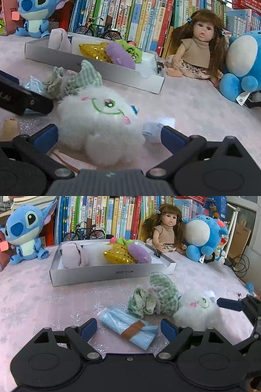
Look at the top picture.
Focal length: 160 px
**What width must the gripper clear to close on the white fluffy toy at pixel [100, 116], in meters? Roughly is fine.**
Maybe 0.09m.

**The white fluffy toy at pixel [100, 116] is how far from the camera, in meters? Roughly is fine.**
It's roughly 0.14m from the lens.

